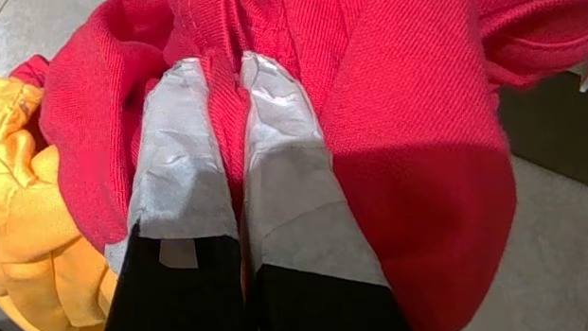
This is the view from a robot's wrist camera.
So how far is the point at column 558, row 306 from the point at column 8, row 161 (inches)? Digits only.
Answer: 35.2
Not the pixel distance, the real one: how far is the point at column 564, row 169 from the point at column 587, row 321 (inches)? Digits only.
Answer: 8.2
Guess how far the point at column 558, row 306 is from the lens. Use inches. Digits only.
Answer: 37.6
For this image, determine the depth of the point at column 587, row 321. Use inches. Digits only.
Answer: 37.7
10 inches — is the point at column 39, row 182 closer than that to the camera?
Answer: Yes.
